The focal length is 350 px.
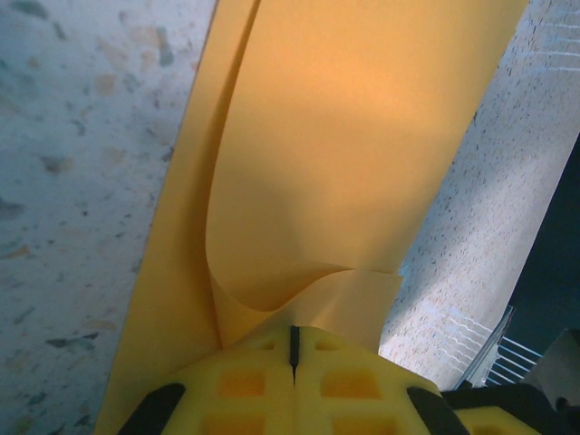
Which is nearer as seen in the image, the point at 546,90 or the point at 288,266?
the point at 288,266

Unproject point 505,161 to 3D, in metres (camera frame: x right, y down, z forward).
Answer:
(0.125, -0.032, 0.203)

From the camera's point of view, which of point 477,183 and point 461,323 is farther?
point 461,323

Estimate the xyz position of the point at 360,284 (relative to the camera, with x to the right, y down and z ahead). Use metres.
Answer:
(0.023, 0.022, 0.116)

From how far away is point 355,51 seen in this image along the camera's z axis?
0.076 metres

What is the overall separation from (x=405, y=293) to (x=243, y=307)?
9.8cm

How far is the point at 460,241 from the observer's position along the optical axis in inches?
7.58

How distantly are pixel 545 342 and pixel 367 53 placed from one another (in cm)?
65.8

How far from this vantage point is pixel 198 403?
58 mm

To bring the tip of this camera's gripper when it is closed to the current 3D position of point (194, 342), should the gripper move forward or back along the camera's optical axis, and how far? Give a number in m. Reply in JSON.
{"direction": "back", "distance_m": 0.022}

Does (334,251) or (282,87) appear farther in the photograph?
(334,251)

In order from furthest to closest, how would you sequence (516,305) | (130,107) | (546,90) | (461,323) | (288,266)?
(516,305) → (461,323) → (546,90) → (288,266) → (130,107)

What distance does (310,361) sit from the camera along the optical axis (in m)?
0.071

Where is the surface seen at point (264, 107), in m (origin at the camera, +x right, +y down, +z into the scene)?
(-0.005, -0.020, 0.063)

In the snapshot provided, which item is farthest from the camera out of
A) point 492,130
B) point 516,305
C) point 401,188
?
point 516,305

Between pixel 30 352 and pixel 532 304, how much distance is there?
676 mm

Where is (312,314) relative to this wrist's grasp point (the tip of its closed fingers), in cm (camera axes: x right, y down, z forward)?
(0.5, -0.7, 0.7)

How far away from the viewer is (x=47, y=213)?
1.71 inches

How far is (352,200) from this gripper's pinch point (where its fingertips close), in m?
0.042

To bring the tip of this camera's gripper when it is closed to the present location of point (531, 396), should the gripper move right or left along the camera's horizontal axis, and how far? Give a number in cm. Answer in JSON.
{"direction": "right", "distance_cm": 6.5}

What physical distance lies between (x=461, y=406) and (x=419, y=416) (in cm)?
5.6

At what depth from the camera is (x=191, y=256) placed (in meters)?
0.063

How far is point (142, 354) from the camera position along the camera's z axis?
62mm

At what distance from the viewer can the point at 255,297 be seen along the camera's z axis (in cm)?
8.0

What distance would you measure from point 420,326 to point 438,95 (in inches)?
5.09

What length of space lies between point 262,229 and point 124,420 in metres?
0.043

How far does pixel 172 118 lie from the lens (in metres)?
0.051
